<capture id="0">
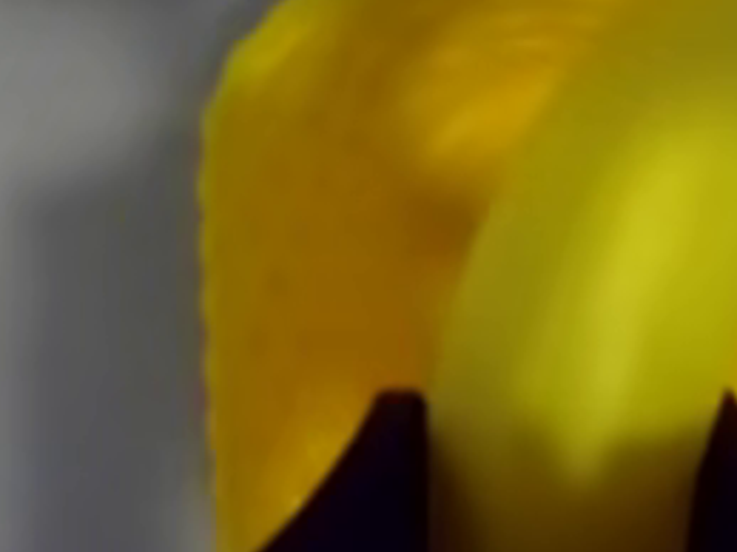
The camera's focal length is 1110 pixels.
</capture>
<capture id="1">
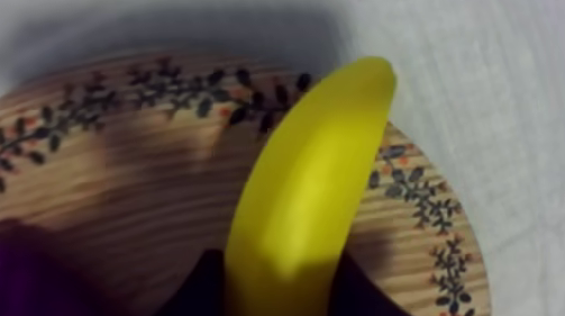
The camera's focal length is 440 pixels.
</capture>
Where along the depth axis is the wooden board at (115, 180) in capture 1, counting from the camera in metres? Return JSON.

{"estimate_m": 0.171}

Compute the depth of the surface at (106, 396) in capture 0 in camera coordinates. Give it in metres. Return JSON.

{"estimate_m": 0.412}

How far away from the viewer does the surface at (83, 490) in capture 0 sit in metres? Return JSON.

{"estimate_m": 0.411}

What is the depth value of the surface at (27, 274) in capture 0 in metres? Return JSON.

{"estimate_m": 0.429}

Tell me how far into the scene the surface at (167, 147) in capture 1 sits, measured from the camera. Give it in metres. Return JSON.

{"estimate_m": 0.172}

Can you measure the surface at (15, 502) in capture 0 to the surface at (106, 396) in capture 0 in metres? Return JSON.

{"estimate_m": 0.063}

